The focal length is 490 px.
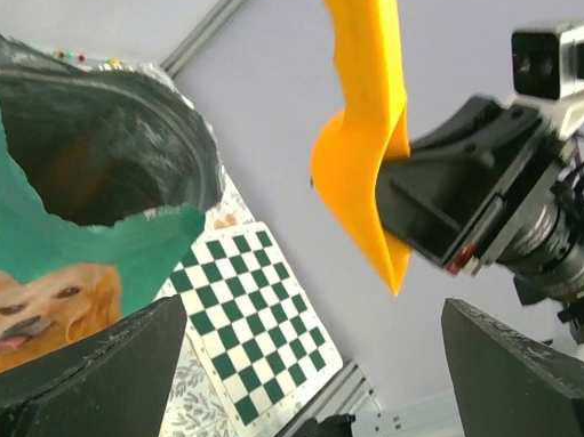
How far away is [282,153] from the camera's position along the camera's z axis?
101.2 cm

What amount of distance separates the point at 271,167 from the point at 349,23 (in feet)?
2.77

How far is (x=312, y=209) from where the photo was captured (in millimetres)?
1000

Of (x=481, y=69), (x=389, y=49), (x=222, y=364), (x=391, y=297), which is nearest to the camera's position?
(x=389, y=49)

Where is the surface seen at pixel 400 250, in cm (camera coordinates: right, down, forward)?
(6.1, 1.8, 27.2)

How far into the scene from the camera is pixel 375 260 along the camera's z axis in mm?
257

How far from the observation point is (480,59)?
0.81 meters

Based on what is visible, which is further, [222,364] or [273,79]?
[273,79]

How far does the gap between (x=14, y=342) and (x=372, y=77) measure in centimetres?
29.2

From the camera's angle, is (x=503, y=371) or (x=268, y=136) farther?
(x=268, y=136)

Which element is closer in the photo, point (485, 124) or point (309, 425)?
point (485, 124)

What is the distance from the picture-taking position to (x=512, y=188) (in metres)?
0.27

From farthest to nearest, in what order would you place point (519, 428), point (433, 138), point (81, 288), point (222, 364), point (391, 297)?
point (391, 297) > point (222, 364) > point (81, 288) > point (433, 138) > point (519, 428)

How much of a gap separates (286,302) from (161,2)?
1.942 feet

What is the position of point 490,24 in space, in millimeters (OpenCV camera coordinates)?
(322, -313, 789)

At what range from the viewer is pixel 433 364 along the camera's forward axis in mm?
929

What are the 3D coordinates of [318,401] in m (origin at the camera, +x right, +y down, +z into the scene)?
(0.048, 0.327, 0.861)

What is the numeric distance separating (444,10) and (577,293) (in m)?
0.63

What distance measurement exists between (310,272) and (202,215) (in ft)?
2.43

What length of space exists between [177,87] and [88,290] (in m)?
0.86

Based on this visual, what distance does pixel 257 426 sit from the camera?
0.73m

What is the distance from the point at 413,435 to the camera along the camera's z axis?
1.958 ft

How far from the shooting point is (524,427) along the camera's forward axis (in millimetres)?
87
